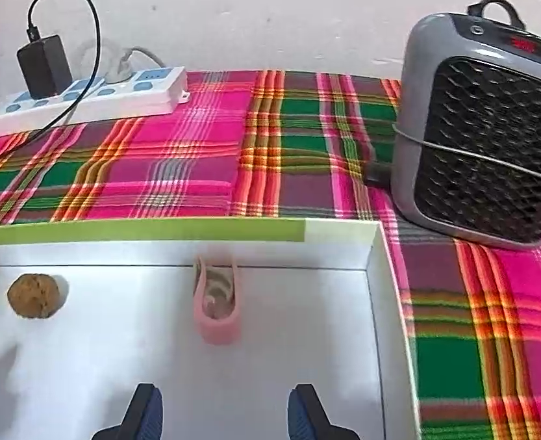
**Question:** How far into the scene is the point at (449, 372), counting from the camera?
**Answer:** 16.8 cm

**Question:** How far into the scene is the point at (341, 376), counting from the camera?
**Answer:** 16.6 cm

**Question:** How far into the scene is the point at (279, 27), counting from the camera?
**Answer:** 46.8 cm

**Question:** How far into the scene is the point at (104, 306), counting from the camera?
**Answer:** 19.5 cm

